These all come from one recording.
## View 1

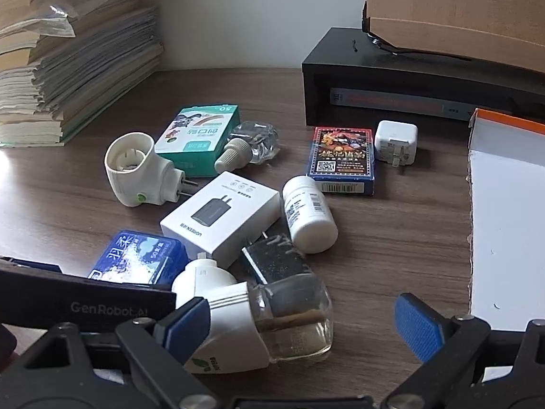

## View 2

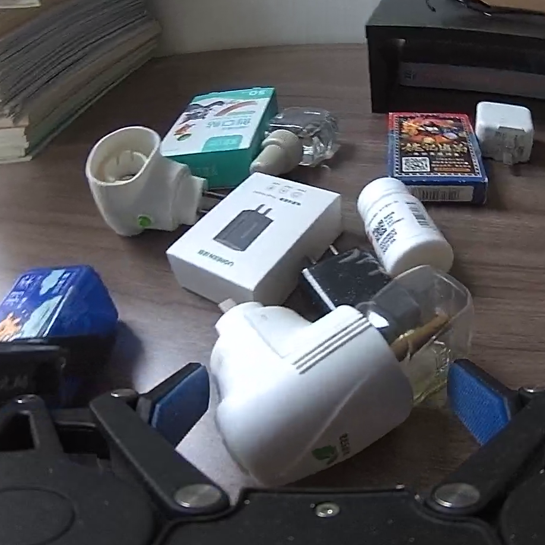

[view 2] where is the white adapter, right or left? left
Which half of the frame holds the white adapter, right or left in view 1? right
